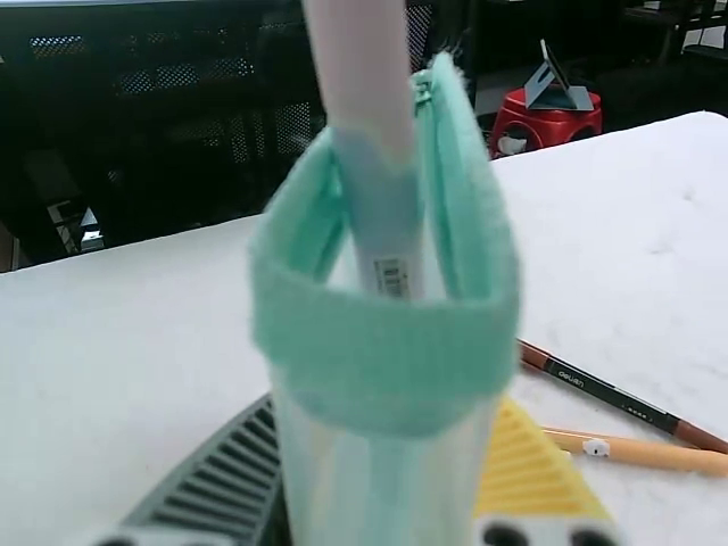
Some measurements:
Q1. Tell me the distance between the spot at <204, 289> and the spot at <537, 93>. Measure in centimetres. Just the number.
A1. 169.6

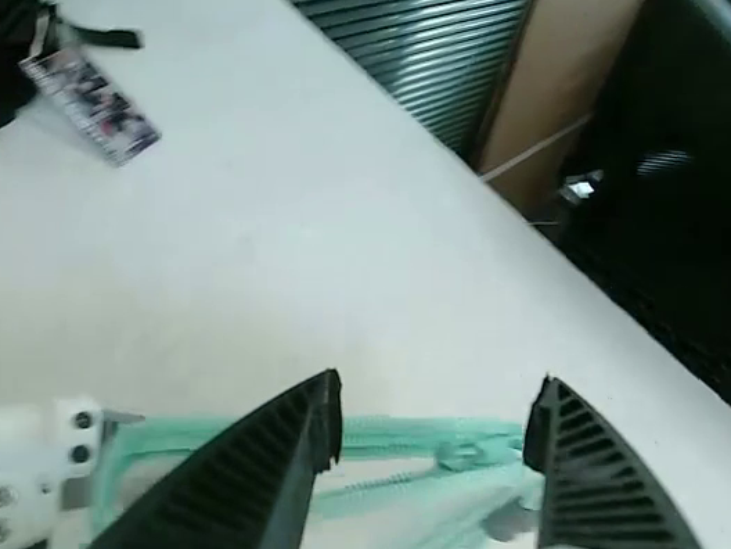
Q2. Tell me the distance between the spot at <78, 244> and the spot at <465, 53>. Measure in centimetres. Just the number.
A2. 88.4

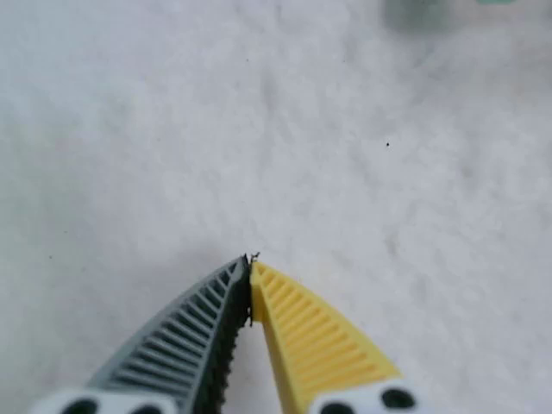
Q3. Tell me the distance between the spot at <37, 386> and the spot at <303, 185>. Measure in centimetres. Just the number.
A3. 13.0

